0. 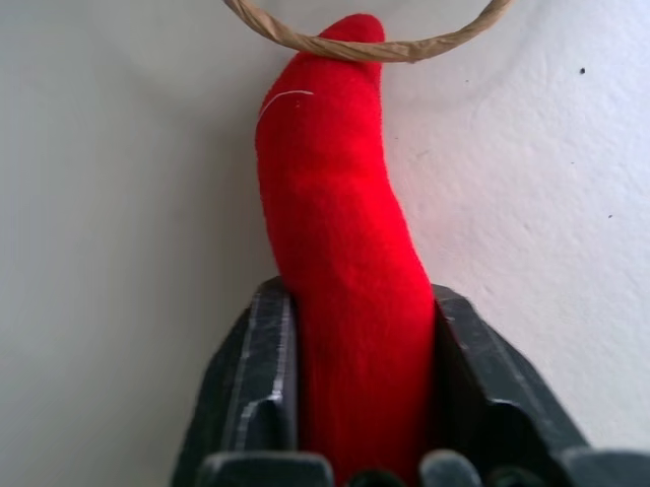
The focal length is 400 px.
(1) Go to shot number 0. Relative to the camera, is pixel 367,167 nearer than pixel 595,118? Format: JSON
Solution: {"estimate": true}
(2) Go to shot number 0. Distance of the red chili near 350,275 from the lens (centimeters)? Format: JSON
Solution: {"estimate_cm": 7.1}
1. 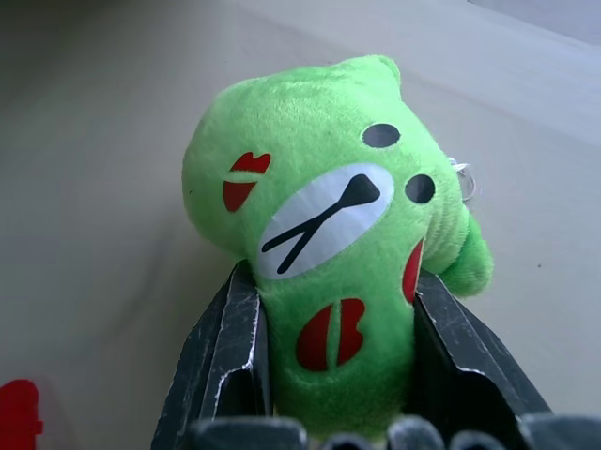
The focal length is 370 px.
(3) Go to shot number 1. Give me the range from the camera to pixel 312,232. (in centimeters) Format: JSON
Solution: {"estimate_cm": 7.1}
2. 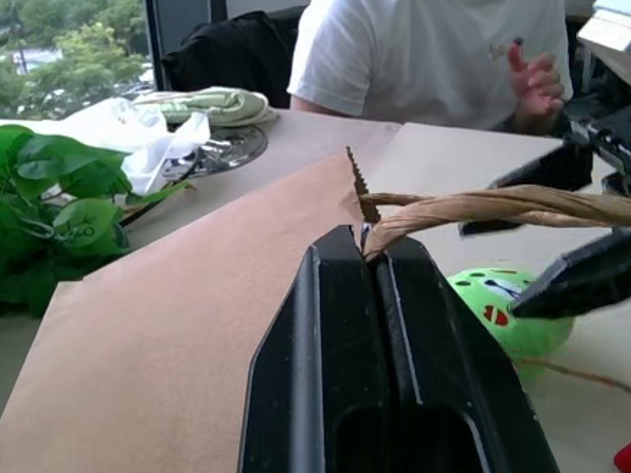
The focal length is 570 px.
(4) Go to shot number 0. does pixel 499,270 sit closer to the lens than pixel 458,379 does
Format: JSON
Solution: {"estimate": false}
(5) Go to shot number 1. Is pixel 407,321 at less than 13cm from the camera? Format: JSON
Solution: {"estimate": true}
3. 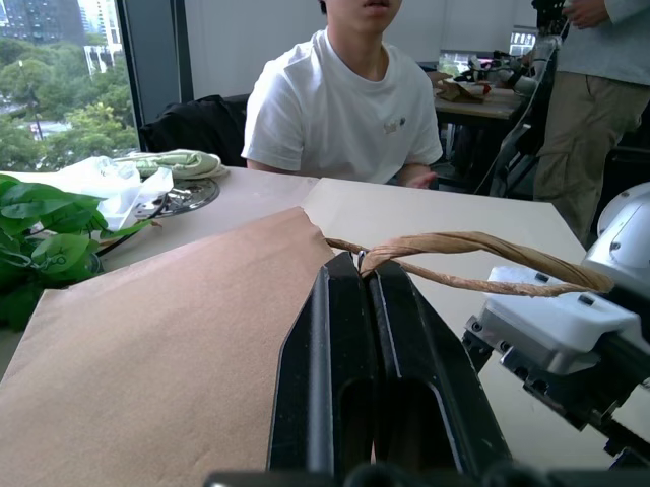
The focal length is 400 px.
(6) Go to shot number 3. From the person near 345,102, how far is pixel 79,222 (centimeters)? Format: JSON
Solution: {"estimate_cm": 61.5}
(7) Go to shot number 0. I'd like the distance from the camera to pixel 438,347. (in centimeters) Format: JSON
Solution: {"estimate_cm": 7.2}
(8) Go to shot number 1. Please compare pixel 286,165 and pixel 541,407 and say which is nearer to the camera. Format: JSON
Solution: {"estimate": "pixel 541,407"}
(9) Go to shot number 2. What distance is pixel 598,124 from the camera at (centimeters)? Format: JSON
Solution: {"estimate_cm": 23.7}
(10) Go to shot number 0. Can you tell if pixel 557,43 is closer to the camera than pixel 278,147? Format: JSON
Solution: {"estimate": false}
